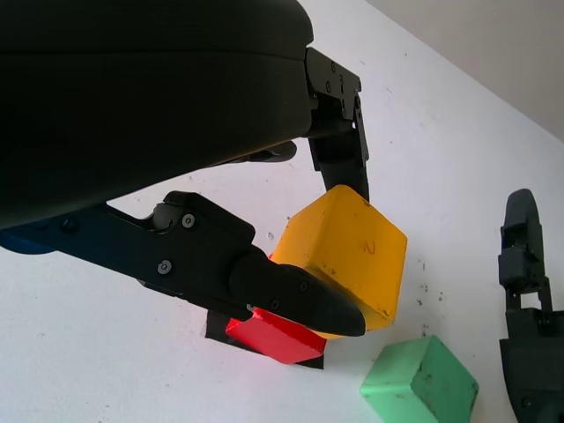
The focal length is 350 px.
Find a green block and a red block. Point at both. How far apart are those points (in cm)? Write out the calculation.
Green block: at (418, 382), depth ≈ 19.6 cm
Red block: at (278, 338), depth ≈ 18.2 cm
Gap in the image plane ≈ 8.5 cm
Depth gap = 19.6 - 18.2 = 1.4 cm
Total distance = sqrt(gap in the image plane^2 + depth gap^2) = sqrt(8.5^2 + 1.4^2) = 8.6 cm
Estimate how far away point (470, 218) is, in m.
0.367
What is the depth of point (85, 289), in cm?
18.3
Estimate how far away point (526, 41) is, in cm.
47.3
